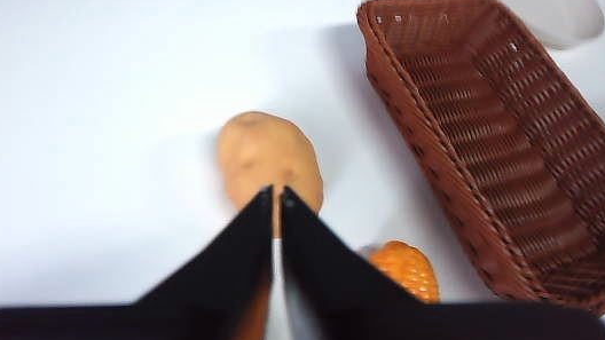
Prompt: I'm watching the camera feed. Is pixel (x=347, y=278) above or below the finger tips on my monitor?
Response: below

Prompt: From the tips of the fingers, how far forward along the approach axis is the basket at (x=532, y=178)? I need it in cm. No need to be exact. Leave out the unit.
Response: 29

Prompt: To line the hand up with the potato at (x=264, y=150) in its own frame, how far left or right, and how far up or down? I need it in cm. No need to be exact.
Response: left 1 / down 8

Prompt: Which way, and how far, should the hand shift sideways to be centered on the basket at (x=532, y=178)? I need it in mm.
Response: right 226

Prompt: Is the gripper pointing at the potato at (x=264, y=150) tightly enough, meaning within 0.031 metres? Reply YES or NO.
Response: NO

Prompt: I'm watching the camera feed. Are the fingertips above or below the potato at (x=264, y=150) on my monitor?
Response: below

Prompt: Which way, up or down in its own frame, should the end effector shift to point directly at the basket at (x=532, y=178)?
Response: down

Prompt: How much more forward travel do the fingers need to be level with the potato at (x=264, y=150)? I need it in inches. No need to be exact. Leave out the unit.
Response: 7

